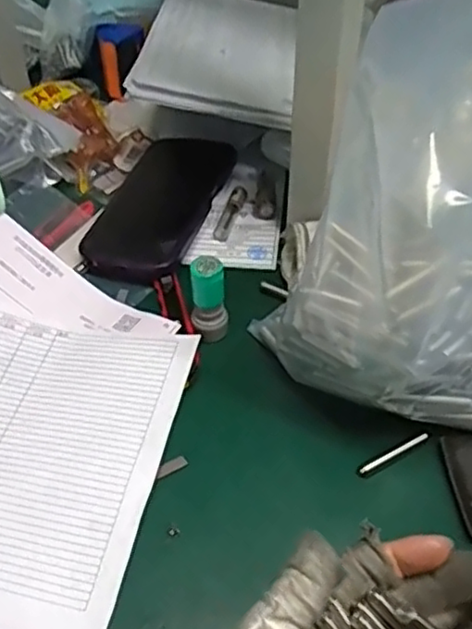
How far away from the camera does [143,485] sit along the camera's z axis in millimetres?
368

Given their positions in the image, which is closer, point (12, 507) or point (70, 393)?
point (12, 507)

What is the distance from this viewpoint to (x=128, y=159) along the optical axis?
0.624 meters

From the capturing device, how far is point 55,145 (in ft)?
1.834

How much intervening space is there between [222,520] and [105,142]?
364 mm

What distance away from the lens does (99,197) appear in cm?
56.5

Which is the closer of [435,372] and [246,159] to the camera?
[435,372]

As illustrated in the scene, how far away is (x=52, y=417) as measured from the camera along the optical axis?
0.413 metres

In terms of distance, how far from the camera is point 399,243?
1.276 feet

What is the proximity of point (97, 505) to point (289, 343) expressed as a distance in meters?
0.151

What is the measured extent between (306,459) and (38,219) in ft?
0.968

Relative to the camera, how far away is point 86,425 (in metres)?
0.403

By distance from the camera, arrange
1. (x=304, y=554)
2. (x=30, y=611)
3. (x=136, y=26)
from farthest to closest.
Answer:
1. (x=136, y=26)
2. (x=30, y=611)
3. (x=304, y=554)

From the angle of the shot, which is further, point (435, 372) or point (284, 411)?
point (284, 411)

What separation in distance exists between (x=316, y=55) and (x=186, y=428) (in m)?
0.240

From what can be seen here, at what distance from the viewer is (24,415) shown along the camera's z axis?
0.415 meters

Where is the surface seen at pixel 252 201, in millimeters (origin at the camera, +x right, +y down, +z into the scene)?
(13, -92, 567)

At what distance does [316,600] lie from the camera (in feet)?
0.769

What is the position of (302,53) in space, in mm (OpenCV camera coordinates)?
(40, -158, 429)

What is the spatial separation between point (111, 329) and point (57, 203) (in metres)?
0.147

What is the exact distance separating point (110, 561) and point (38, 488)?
6.5cm

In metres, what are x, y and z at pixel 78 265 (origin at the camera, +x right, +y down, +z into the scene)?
(-0.121, -0.037, 0.512)

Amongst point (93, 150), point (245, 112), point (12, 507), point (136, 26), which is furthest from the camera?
point (136, 26)
